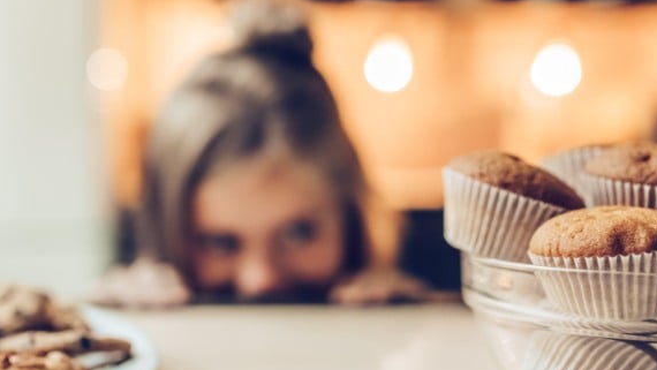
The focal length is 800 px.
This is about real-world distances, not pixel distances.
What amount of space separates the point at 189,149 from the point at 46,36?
211cm

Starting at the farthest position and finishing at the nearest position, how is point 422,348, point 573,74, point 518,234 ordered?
point 573,74 → point 422,348 → point 518,234

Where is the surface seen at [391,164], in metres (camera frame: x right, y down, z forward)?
(0.26, -0.09, 3.46)

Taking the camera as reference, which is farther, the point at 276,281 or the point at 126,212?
the point at 126,212

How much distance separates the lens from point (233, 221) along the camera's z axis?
120 centimetres

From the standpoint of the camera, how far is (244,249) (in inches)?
47.5

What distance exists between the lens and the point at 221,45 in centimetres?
317

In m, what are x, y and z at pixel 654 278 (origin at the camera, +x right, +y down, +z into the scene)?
(0.16, 0.05, 0.42)

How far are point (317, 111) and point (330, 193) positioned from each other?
0.14m

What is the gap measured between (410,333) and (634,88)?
9.59 ft

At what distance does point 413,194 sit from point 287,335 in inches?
96.7

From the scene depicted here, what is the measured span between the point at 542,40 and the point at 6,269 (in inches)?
91.5

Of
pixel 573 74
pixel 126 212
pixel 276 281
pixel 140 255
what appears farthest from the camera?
pixel 573 74

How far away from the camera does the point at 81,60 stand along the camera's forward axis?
3067 millimetres

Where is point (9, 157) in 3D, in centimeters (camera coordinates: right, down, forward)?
(-124, -11, 303)

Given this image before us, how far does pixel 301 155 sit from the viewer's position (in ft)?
4.08

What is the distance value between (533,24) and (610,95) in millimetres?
440

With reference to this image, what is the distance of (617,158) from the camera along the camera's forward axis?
51 centimetres

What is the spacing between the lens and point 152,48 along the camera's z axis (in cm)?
319

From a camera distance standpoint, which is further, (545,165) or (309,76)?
(309,76)

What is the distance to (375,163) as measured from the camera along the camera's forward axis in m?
3.43

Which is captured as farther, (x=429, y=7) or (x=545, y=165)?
(x=429, y=7)

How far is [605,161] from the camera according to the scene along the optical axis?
518 mm
